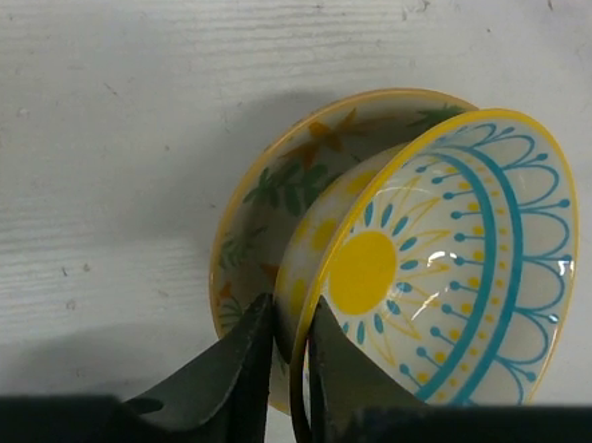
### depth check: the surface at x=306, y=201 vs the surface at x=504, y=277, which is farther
surface at x=504, y=277

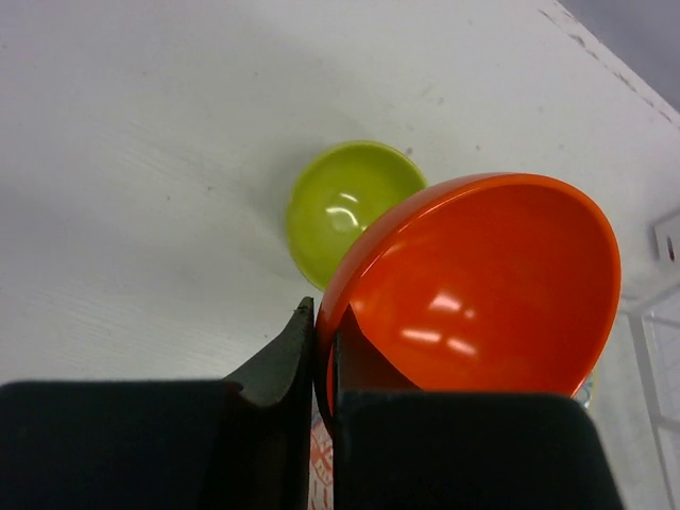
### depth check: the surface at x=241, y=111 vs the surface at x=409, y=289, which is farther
surface at x=241, y=111

